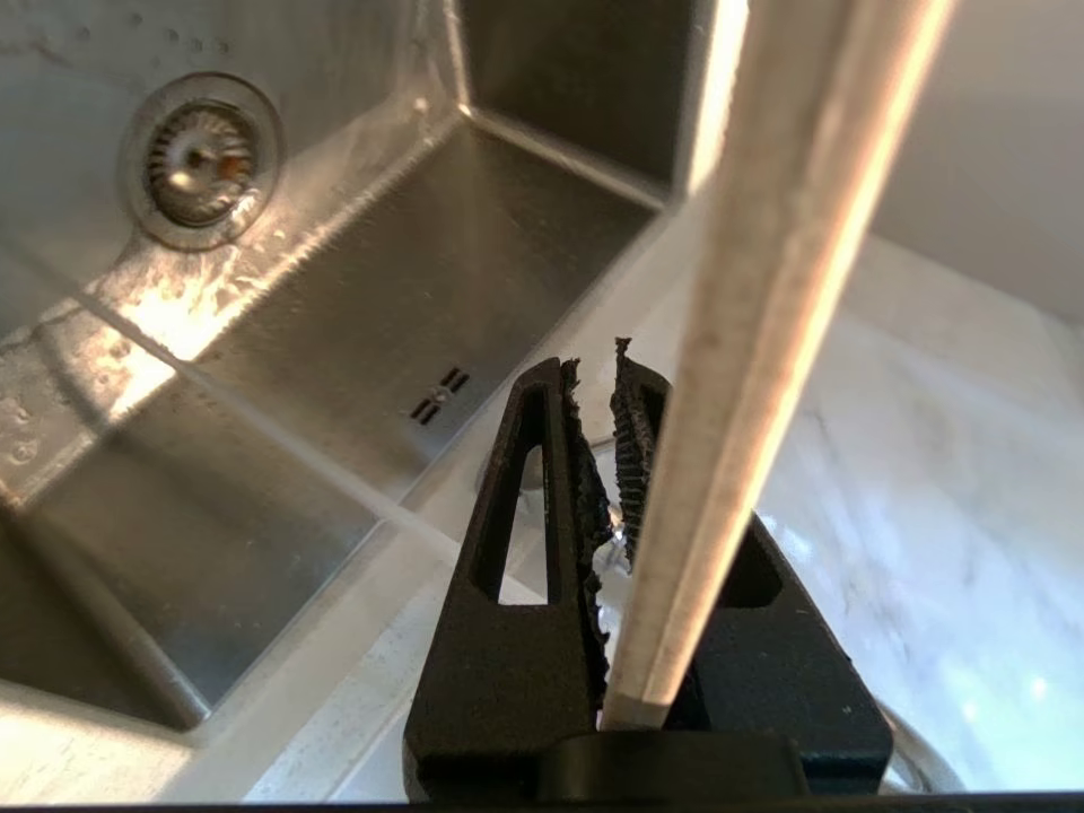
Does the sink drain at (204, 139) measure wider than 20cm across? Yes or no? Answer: no
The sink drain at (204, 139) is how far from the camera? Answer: roughly 45.3cm
